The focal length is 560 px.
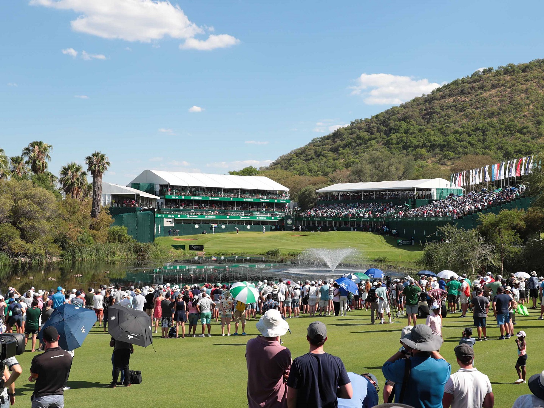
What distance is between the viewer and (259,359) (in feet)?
19.5

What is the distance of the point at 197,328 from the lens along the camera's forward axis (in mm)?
19940

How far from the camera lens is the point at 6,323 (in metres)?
16.6

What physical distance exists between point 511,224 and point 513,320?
102ft

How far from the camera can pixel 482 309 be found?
14.1 m

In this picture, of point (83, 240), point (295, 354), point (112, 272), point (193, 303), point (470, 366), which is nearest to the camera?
point (470, 366)

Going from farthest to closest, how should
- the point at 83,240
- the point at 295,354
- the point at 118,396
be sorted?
the point at 83,240, the point at 295,354, the point at 118,396

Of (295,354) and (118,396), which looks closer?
(118,396)

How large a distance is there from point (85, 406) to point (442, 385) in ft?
20.0

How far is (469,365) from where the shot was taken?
587 centimetres

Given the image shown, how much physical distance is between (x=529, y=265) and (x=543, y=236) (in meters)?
6.47

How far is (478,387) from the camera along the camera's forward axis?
570 cm

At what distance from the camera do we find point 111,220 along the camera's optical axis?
63.9m

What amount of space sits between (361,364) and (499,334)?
5.68 meters

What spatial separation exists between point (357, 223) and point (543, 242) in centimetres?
3596

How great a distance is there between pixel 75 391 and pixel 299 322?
10795 mm

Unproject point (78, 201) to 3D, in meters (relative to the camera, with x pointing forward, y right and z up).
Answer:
(62.60, -21.13, 0.22)

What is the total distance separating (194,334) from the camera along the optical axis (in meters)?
17.9

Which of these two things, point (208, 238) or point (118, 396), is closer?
point (118, 396)

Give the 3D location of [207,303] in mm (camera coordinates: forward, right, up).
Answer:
(17684, -2018, -3116)

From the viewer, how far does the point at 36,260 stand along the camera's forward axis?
5340 cm

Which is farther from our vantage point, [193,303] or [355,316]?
[355,316]

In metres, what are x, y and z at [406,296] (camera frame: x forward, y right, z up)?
(16.06, 3.89, -2.69)
